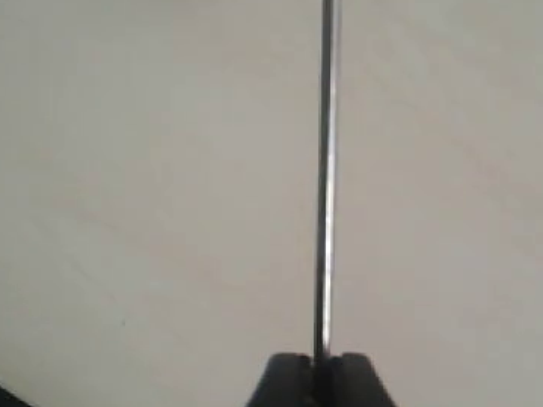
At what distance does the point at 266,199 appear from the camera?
28.9 centimetres

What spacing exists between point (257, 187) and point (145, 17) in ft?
0.259

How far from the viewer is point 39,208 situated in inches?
11.58

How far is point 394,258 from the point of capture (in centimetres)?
28.5

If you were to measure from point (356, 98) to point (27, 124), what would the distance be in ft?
0.418

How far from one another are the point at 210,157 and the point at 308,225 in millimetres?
46

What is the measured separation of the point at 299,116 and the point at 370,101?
0.092 feet

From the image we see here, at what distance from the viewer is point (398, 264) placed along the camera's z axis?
285 millimetres

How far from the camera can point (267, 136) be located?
289 mm

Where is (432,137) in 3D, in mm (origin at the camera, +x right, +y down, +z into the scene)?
(62, -25, 285)

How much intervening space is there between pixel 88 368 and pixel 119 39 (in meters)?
0.128

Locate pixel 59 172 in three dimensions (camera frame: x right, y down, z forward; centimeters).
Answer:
(-8.2, -1.2, 29.4)

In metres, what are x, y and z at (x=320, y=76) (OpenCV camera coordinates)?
(0.019, -0.050, 0.288)

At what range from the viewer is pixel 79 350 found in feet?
0.959

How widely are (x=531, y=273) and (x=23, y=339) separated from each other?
0.197m

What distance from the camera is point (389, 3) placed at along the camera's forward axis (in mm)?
287

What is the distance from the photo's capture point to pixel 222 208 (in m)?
0.290

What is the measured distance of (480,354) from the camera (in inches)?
11.12
